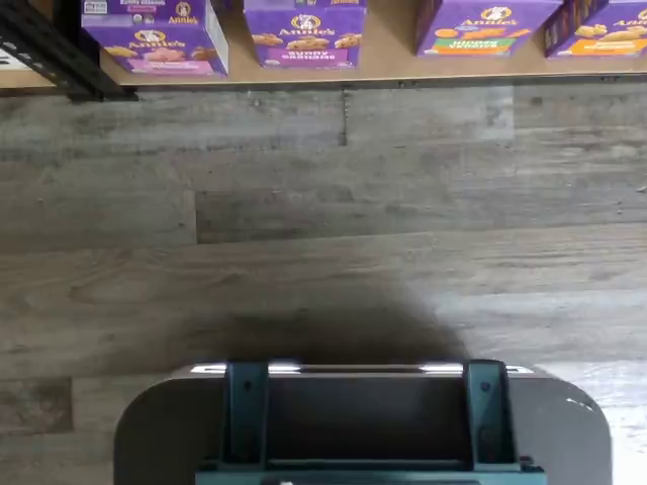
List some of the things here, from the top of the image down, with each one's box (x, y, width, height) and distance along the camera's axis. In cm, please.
- purple snack box: [82, 0, 146, 75], 71.6 cm
- purple snack box: [245, 0, 122, 69], 75.3 cm
- purple snack box: [417, 0, 145, 57], 77.2 cm
- purple snack box: [545, 0, 102, 58], 76.6 cm

